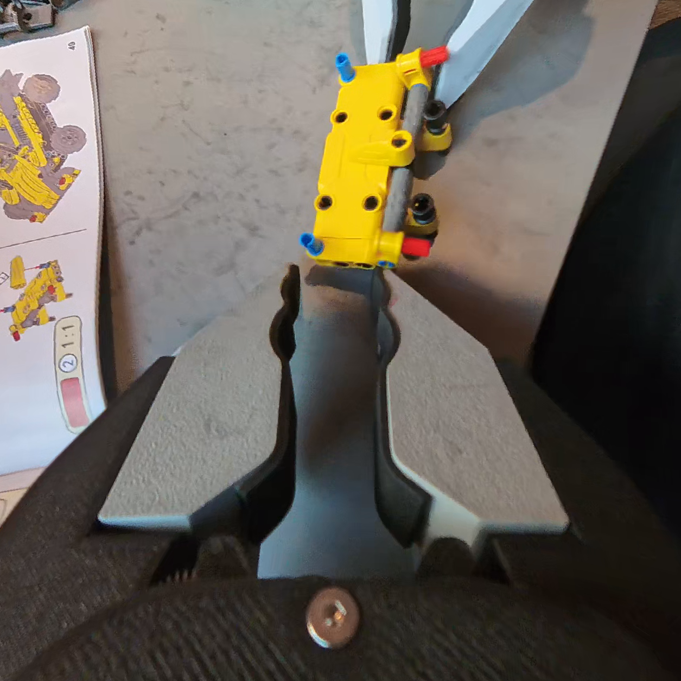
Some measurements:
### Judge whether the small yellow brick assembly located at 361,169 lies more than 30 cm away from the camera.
no

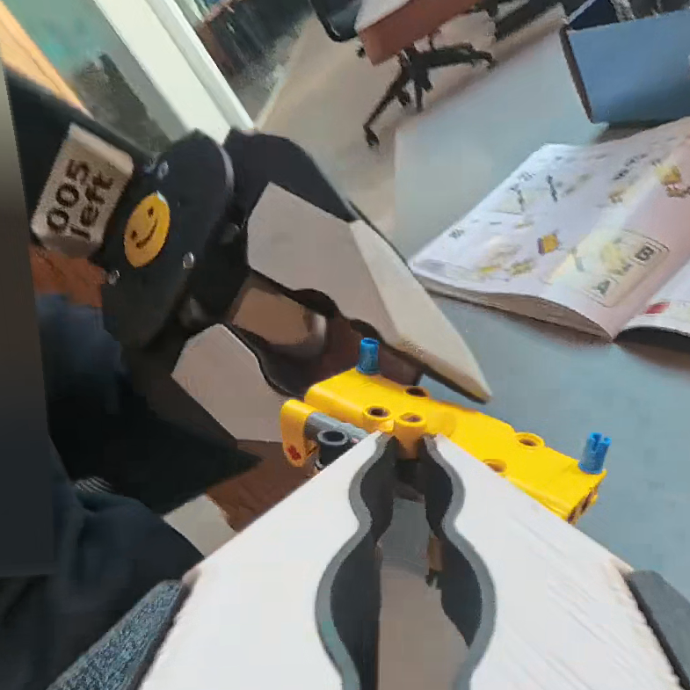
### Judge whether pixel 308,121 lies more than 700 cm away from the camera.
no

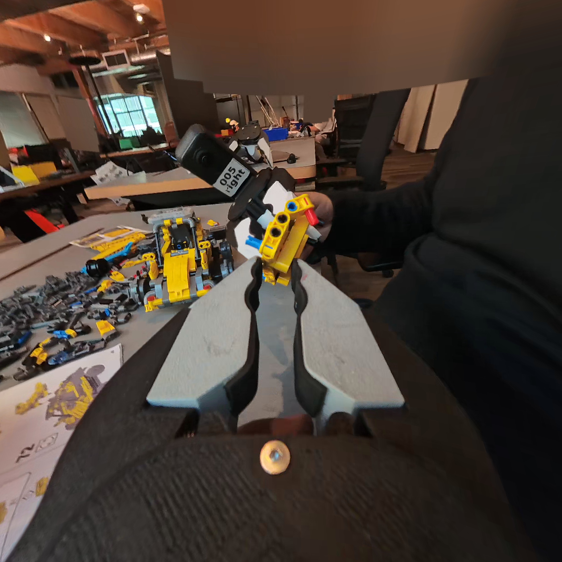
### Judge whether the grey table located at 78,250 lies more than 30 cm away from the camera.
yes

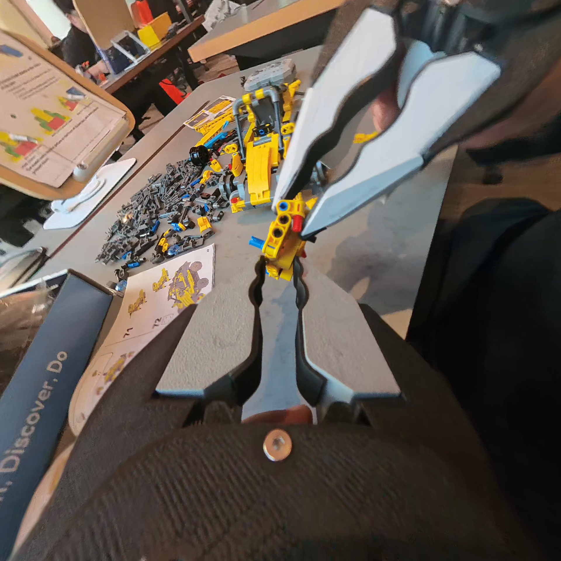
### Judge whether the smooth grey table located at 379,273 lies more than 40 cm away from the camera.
no

